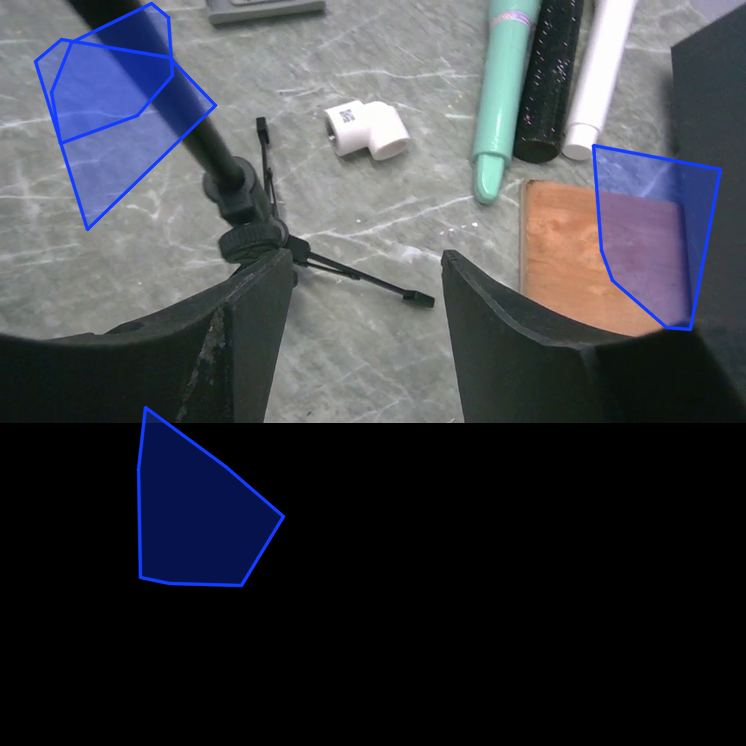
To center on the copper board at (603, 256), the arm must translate right.
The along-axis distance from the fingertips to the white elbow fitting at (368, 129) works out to 15.2 cm.
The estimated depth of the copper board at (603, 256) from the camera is 30.5 cm.
